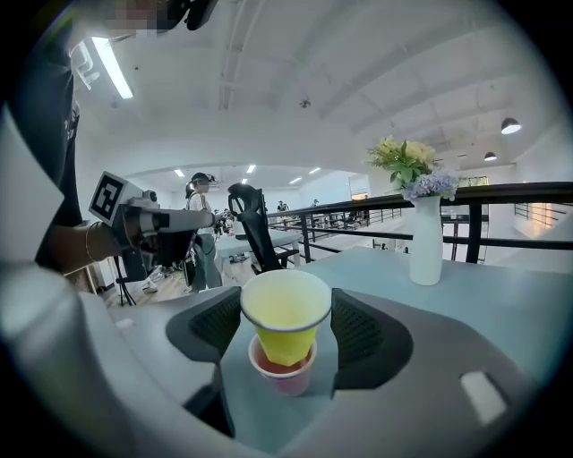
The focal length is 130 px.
[request] Pixel x=317, y=337 nearer to the lens than pixel x=276, y=306?
a: Yes
b: No
[reply] b
[request] Work out how far the yellow cup at x=285, y=318 is from the camera's viewpoint.
a: 0.18 m
b: 0.26 m
c: 0.08 m
d: 0.12 m
[reply] c
[request] Is the camera more than 2.5 m away from pixel x=222, y=182?
a: Yes
b: No
[reply] a
